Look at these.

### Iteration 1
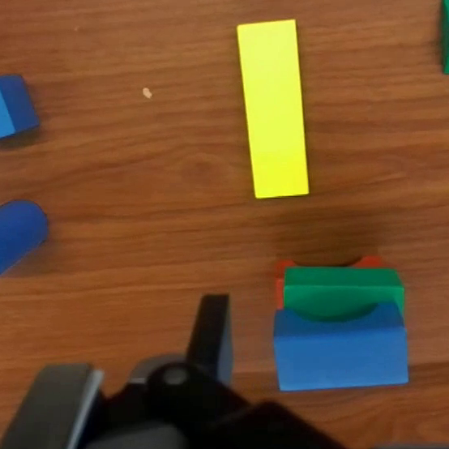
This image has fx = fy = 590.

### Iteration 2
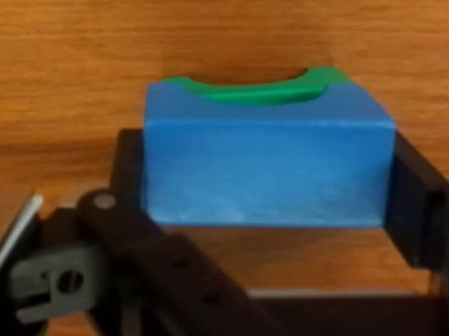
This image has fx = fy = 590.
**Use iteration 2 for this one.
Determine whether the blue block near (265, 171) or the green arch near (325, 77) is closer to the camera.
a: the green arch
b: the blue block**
b: the blue block

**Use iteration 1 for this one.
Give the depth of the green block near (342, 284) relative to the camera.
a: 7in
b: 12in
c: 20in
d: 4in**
b: 12in

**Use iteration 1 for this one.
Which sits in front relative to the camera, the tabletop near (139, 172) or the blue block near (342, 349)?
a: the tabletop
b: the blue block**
b: the blue block

